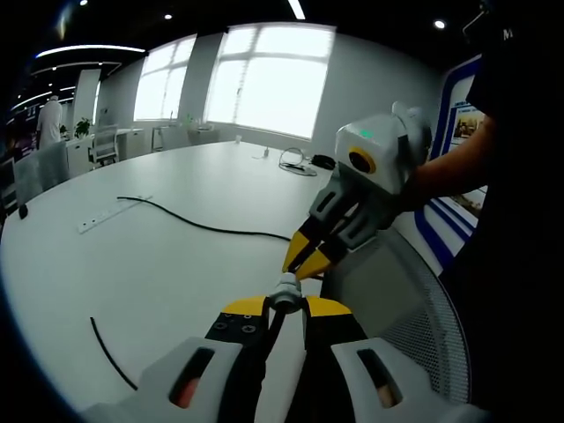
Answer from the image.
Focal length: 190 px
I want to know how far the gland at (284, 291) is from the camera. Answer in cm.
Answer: Looks like 11.4 cm.
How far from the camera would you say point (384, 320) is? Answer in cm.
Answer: It's about 21.7 cm away.
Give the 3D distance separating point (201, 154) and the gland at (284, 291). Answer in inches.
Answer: 51.0 in or so.
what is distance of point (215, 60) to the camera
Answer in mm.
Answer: 2153 mm or so.
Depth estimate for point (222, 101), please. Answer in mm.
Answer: Close to 2452 mm.
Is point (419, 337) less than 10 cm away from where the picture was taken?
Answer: no
